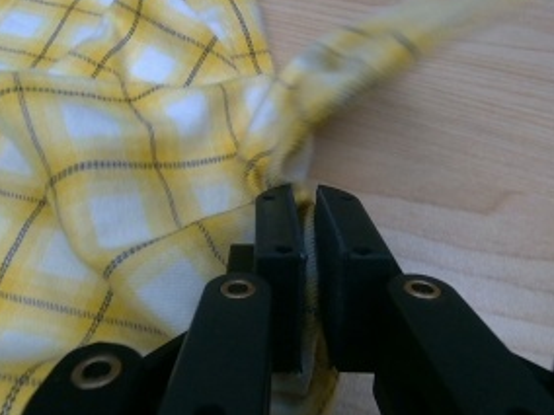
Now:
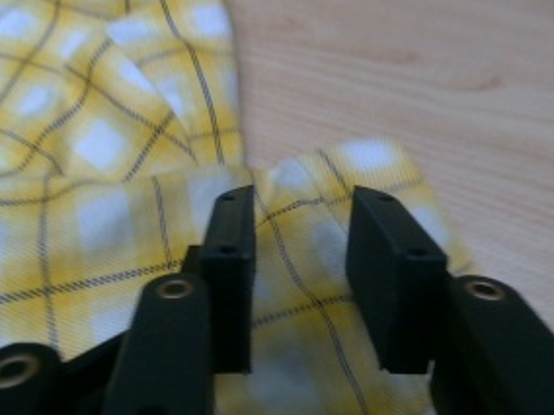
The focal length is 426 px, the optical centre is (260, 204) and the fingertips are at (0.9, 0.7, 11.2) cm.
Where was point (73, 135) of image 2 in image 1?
[128, 59]
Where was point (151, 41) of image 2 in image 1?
out of view
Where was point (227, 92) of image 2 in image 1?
[257, 22]
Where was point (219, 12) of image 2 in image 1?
out of view
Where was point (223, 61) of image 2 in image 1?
out of view
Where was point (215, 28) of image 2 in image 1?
out of view
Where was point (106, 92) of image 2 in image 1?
[156, 21]
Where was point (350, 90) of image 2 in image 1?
[351, 26]
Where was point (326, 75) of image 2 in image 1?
[331, 15]
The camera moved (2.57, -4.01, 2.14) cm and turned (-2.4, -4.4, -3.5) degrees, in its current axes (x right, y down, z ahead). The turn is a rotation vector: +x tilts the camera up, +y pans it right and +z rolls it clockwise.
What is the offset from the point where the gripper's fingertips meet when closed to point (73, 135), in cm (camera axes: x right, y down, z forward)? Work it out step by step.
Match in image 1: (128, 59)
Lens distortion: small
Corrected for the turn = (128, 59) rotated by (2.4, 4.4, 3.5) degrees = (171, 35)
Shift in y = 35 - 135 = -100 px
Pixels from centre = 35 - 204 = -169 px
Depth = (focal length · move down - pixels from centre · move ahead) / shift = (426 · (-4.01) - (-169) · 2.14) / (-100) = (-1708.26 - (-361.66)) / (-100) = -1346.6 / (-100) = 13.5 cm
Right of the camera = (x - centre x) · depth / focal length = (73 - 260) · 13.5 / 426 = -5.9 cm
Down from the camera = (y - centre y) · depth / focal length = (135 - 204) · 13.5 / 426 = -2.2 cm
From the fingertips = (right, down, depth) - fingertips = (-5.9, -2.2, 13.5) - (0.9, 0.7, 11.2) = (-6.8, -2.9, 2.3) cm
Between the fingers? no
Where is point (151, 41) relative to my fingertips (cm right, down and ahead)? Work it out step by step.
Match in image 1: out of view, so can't triangulate
Estimated depth ≈ 14.9 cm
Right of the camera = (x - centre x) · depth / focal length = (151 - 260) · 14.9 / 426 = -3.8 cm
Down from the camera = (y - centre y) · depth / focal length = (41 - 204) · 14.9 / 426 = -5.7 cm
From the fingertips = (right, down, depth) - fingertips = (-3.8, -5.7, 14.9) - (0.9, 0.7, 11.2) = (-4.7, -6.4, 3.7) cm
Between the fingers? no
